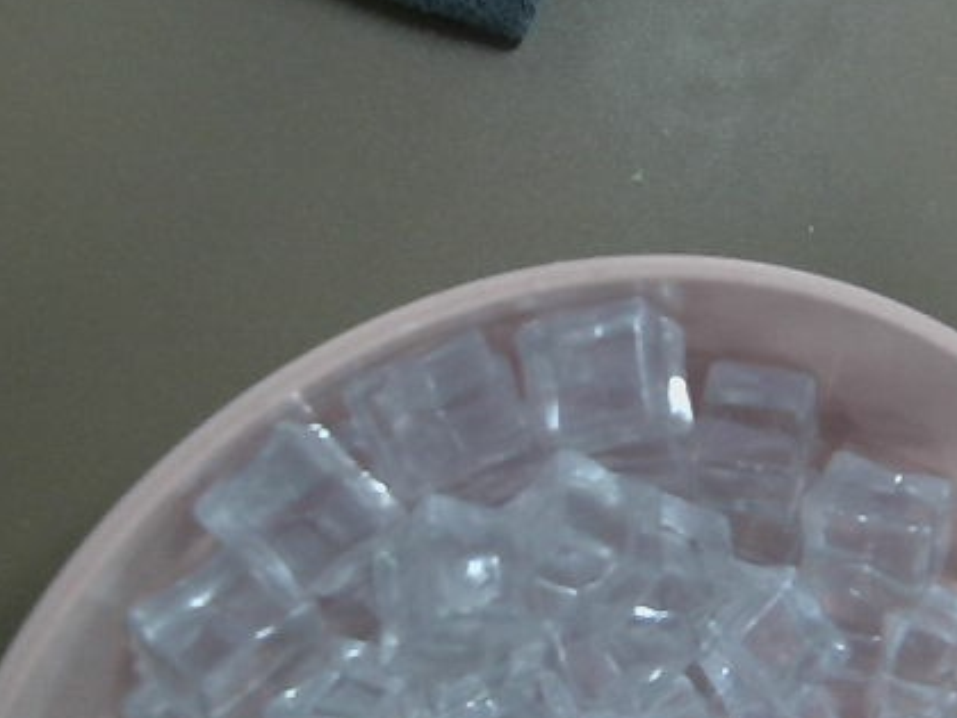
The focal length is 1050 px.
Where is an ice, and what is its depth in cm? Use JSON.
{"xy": [443, 420], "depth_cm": 17.1}
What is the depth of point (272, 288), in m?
0.235
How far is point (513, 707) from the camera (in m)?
0.187
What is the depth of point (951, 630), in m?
0.200
